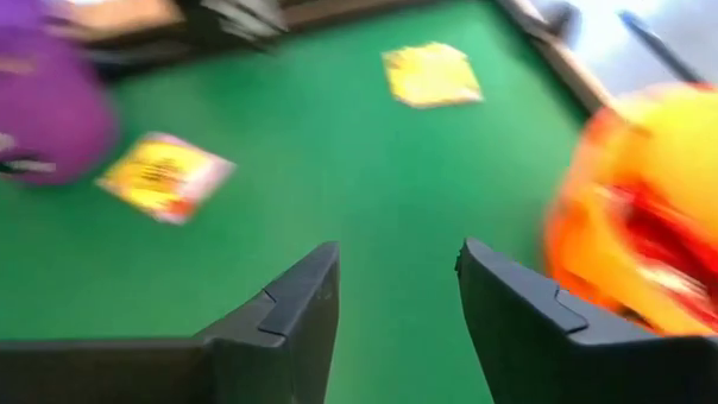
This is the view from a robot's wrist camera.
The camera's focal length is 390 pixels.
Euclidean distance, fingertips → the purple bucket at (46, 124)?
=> Approx. 35.5cm
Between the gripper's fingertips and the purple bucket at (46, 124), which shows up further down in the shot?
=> The gripper's fingertips
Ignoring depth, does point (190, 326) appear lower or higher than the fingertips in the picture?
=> Lower
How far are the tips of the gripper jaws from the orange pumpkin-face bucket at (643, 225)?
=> Approx. 26.8cm
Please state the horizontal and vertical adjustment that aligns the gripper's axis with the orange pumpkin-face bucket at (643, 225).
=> Right: 19.9cm, down: 7.0cm
